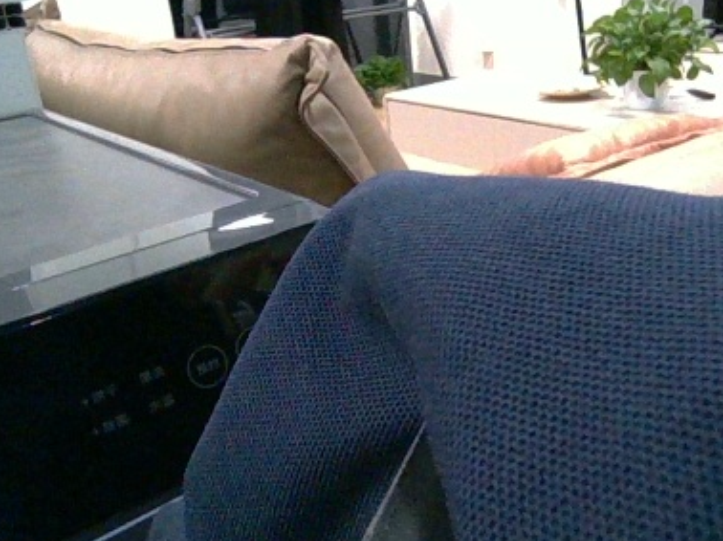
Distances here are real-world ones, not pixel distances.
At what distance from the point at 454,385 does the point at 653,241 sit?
0.076 ft

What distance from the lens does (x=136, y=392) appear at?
1.066ft

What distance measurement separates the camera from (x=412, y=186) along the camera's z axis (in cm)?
9.9

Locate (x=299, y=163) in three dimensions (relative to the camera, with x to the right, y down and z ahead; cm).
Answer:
(-5.5, -9.7, 70.0)

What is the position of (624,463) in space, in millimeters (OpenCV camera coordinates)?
(21, 16, 60)

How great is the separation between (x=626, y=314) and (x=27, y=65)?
2.499ft

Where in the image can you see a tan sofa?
(188, 92)

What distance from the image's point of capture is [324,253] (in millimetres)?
108

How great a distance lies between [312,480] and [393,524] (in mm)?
31

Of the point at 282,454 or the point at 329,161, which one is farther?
the point at 329,161

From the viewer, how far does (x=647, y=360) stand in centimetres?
6.3

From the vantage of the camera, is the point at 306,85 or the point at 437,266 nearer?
the point at 437,266

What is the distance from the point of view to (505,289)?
0.074m

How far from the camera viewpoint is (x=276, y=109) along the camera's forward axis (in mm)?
678

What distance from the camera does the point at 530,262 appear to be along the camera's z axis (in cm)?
7.4

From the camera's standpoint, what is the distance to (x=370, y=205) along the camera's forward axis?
102mm

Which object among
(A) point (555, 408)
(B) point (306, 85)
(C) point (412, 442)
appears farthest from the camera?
(B) point (306, 85)
